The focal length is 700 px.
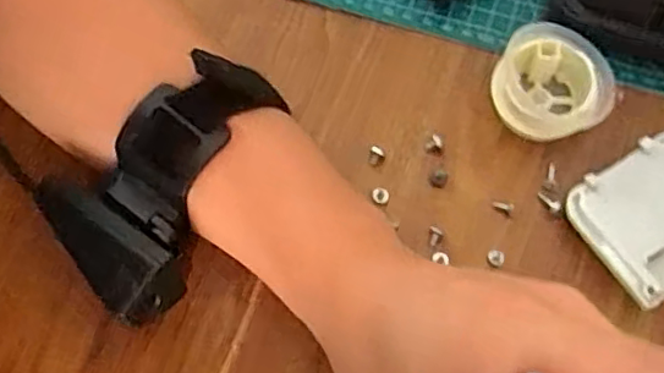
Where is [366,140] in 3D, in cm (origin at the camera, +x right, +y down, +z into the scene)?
(1.6, -2.2, 33.0)

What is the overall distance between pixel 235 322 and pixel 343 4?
6.53 inches

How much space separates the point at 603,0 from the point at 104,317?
26.6 cm

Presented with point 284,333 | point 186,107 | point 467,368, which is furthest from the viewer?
point 284,333

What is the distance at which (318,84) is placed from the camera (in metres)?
0.34

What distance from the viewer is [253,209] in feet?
0.86

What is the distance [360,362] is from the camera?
234mm

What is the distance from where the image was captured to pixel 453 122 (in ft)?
1.08

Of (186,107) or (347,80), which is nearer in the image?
(186,107)

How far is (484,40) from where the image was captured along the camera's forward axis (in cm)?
34.5

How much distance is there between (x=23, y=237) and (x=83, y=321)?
0.05 meters

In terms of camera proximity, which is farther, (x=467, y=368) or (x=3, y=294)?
(x=3, y=294)

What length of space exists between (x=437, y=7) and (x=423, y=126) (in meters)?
0.06

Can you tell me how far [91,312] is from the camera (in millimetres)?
309

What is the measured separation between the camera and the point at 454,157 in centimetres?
32.6

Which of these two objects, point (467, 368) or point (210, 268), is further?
point (210, 268)

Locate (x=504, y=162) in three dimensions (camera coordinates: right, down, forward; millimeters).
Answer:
(81, -11, 327)

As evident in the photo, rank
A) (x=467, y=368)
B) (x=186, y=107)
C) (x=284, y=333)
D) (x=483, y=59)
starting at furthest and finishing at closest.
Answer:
(x=483, y=59), (x=284, y=333), (x=186, y=107), (x=467, y=368)

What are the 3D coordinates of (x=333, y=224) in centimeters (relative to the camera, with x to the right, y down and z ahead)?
(0.1, 1.4, 26.0)

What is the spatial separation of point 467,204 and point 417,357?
4.71 inches

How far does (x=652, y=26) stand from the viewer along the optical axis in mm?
324

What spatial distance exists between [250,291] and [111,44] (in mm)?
117

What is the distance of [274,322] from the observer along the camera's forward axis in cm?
30.0
